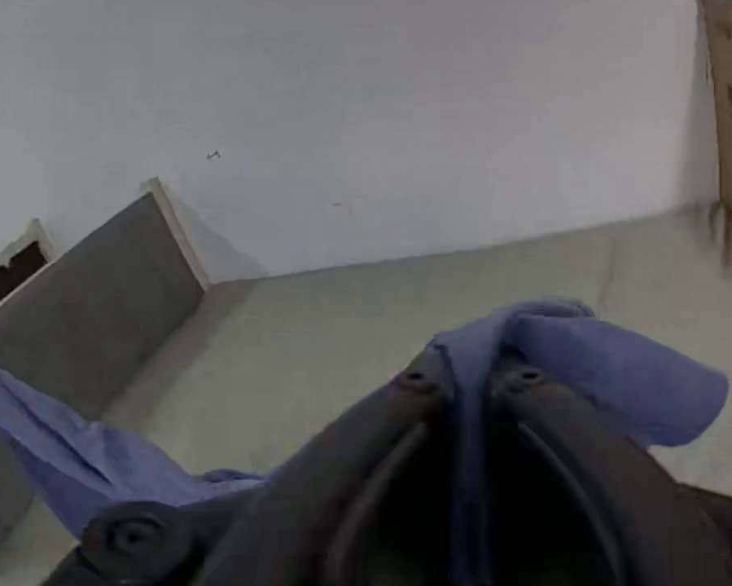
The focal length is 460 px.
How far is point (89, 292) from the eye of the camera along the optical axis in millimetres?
1102

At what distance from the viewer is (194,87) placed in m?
1.108

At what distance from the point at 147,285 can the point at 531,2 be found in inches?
48.63

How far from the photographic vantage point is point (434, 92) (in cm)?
91.9

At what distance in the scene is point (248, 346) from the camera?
44.27 inches

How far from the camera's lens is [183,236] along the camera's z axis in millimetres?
1425

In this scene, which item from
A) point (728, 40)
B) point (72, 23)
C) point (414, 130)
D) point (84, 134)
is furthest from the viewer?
point (84, 134)

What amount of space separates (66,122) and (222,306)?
2.772 feet

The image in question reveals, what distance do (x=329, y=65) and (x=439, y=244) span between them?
512mm

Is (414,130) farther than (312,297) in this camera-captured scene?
No

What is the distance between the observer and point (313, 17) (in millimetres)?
896

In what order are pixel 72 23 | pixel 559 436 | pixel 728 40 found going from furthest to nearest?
pixel 72 23
pixel 728 40
pixel 559 436

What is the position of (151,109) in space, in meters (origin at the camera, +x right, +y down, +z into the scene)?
(-0.646, -0.479, 1.196)

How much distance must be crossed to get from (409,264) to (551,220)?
36.9 centimetres

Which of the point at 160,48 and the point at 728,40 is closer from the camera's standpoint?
the point at 728,40

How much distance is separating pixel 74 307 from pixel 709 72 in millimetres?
1574

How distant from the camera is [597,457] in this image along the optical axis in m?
0.069

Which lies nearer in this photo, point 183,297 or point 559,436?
point 559,436

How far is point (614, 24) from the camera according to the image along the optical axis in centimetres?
70.1

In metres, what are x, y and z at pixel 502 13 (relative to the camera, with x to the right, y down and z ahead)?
(0.260, -0.548, 0.765)

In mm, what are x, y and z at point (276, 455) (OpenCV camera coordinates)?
(-164, 291, 807)

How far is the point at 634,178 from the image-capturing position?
888mm

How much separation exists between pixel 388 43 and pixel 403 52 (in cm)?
3.8
